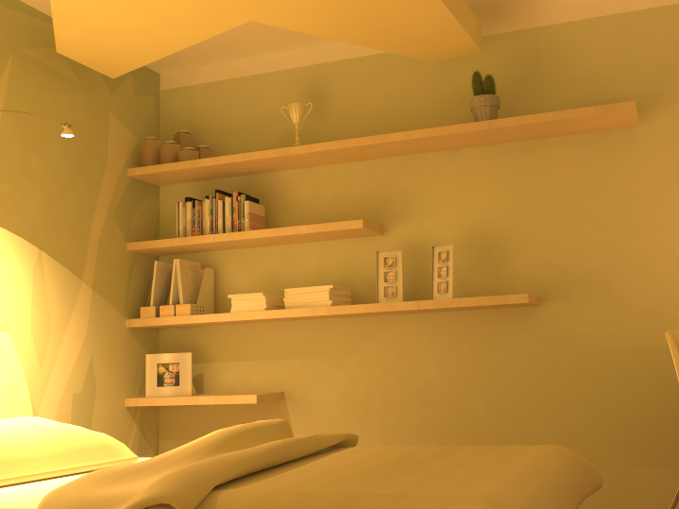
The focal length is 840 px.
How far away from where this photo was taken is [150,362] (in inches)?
173

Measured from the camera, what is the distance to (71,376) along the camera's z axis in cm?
400

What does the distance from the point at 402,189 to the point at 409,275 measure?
17.2 inches

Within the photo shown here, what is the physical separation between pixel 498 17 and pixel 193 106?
5.83ft

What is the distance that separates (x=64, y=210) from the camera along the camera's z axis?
4.03 metres

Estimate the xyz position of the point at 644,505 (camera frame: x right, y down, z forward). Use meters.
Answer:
(1.33, 1.09, 3.65)

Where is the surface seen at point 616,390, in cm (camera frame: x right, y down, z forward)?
(124, 61, 374)

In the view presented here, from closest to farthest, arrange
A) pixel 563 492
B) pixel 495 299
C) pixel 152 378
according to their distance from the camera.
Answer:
pixel 563 492
pixel 495 299
pixel 152 378

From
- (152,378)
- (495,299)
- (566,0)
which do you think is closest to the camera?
(495,299)

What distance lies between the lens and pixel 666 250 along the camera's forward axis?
12.2 feet

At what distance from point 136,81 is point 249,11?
56.1 inches

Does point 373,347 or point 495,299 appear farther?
point 373,347

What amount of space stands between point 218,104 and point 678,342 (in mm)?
2763

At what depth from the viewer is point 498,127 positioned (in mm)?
3763

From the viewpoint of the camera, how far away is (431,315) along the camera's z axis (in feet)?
13.4

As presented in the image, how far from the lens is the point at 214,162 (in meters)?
4.31

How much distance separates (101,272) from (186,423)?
94cm

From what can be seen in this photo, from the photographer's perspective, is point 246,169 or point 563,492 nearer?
point 563,492

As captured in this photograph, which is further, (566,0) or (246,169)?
(246,169)

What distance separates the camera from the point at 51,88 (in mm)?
3998

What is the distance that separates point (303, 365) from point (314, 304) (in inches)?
16.7

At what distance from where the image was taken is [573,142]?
3919 mm

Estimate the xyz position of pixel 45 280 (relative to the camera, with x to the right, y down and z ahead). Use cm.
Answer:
(-133, 12, 388)
